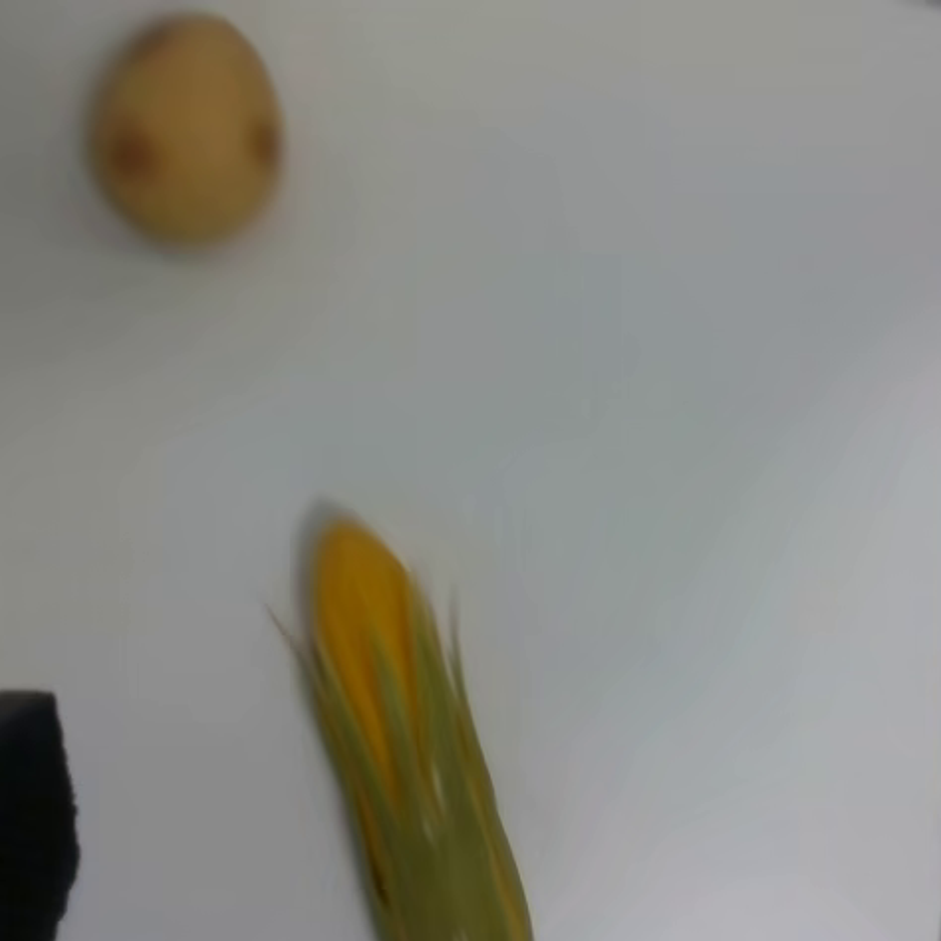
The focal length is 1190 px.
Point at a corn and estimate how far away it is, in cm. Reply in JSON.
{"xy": [405, 753], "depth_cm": 39.0}
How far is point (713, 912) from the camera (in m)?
0.444
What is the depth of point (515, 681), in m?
0.439
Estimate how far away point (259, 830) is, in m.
0.421
